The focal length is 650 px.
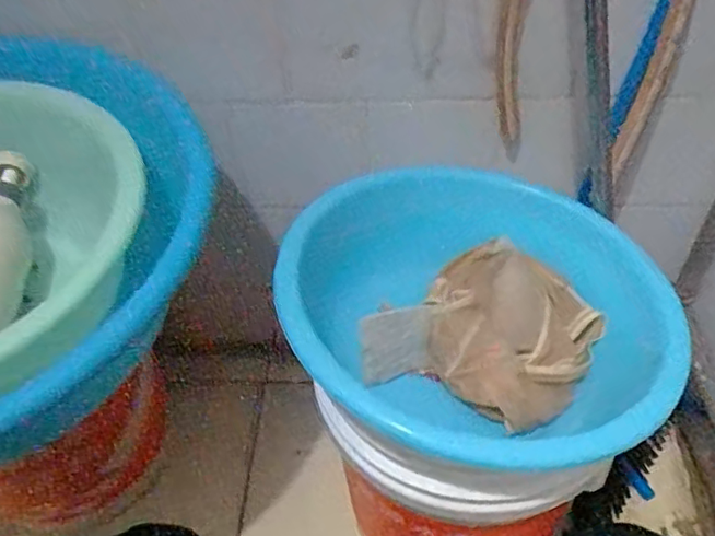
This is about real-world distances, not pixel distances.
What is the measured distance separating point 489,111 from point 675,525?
0.583m

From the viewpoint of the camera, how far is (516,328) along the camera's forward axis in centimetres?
60.4

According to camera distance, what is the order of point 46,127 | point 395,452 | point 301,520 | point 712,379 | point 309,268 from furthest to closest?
point 301,520 > point 712,379 > point 46,127 > point 309,268 > point 395,452

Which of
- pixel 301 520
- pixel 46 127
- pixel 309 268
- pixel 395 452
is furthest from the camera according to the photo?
pixel 301 520

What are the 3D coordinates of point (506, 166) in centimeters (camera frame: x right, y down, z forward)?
(18.3, -12.4, 79.4)

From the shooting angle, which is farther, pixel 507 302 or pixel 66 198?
pixel 66 198

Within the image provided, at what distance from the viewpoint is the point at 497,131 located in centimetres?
77.3

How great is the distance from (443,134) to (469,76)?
8.6cm

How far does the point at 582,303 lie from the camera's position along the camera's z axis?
0.643m

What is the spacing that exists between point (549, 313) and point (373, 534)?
294 mm

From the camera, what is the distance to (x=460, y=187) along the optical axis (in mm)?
670

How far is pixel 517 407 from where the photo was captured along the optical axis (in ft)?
1.858

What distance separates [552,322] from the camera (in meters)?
0.621

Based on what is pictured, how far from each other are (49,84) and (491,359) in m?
0.495

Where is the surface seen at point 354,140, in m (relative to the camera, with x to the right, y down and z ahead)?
(-0.003, -0.154, 0.782)

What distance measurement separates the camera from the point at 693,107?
0.735 meters

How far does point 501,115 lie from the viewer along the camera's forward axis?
753 mm

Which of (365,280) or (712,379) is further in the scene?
(712,379)

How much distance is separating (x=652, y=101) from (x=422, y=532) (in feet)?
1.626

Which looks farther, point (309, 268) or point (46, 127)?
point (46, 127)

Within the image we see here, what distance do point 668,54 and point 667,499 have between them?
571 millimetres

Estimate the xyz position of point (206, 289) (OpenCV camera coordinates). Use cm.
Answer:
(-14.9, 2.1, 64.0)

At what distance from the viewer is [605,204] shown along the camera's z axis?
2.419 feet
